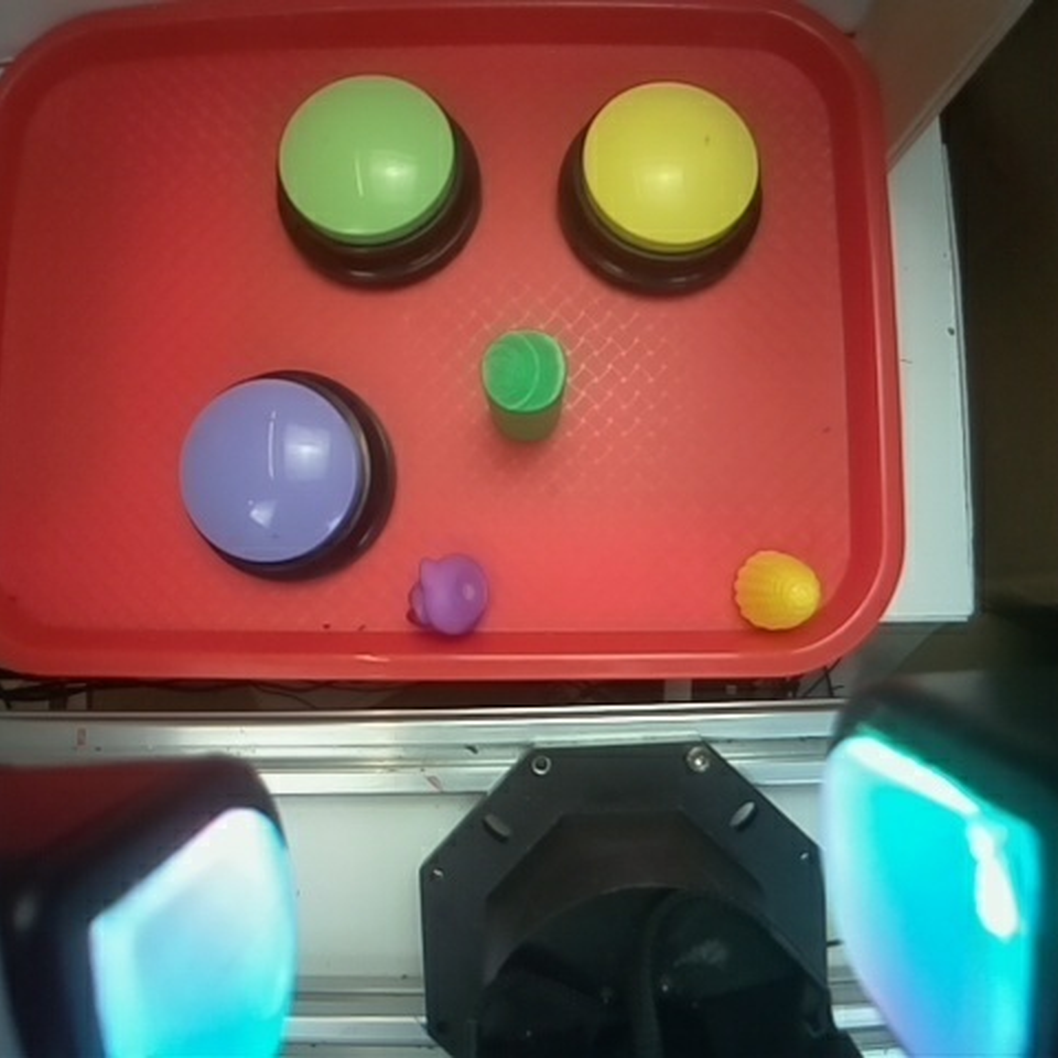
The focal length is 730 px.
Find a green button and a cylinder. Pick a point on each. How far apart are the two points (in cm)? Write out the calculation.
Green button: at (371, 166), depth ≈ 27.9 cm
Cylinder: at (525, 384), depth ≈ 24.5 cm
Difference in the image plane ≈ 11.3 cm
Depth difference = 27.9 - 24.5 = 3.4 cm
Straight-line distance = √(difference in the image plane² + depth difference²) = √(11.3² + 3.4²) = 11.8 cm
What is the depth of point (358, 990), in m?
0.278
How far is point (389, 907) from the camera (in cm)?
28.1
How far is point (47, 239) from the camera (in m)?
0.306
